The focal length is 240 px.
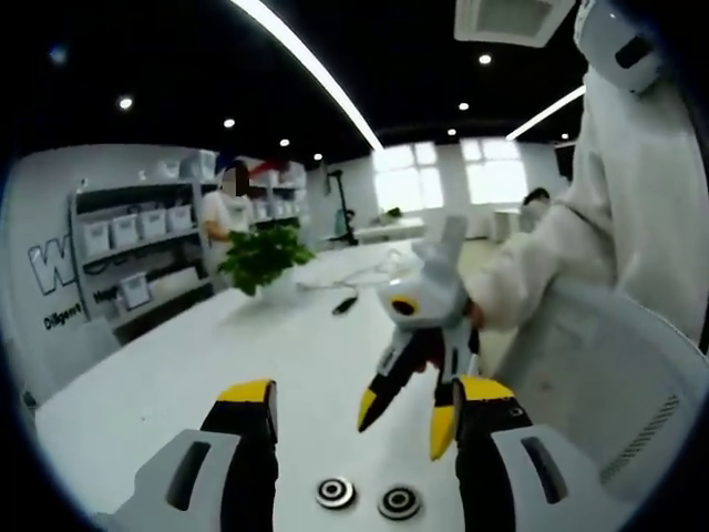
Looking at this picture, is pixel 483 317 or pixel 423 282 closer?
pixel 423 282

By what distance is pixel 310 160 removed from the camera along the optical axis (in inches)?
192.79

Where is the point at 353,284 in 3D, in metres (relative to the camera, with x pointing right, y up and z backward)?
(-0.031, -0.047, -0.931)

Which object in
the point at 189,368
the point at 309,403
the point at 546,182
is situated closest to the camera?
the point at 309,403

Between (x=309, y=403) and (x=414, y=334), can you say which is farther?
(x=309, y=403)

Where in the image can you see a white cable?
(366, 272)

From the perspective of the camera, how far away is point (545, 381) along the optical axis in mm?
199

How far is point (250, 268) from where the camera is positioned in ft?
2.428

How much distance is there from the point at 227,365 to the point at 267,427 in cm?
50.2

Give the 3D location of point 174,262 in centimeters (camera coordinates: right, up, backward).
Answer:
(-214.3, 11.8, -207.5)

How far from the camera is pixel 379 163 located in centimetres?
488.0

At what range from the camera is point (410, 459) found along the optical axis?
0.683 feet

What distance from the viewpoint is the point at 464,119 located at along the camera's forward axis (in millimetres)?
3679

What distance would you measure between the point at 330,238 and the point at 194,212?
1.493 meters

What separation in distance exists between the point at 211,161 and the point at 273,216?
1.366 metres

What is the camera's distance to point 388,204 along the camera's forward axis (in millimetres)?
5007

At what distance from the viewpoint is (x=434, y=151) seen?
4.555 m

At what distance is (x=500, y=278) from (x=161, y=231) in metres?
2.402
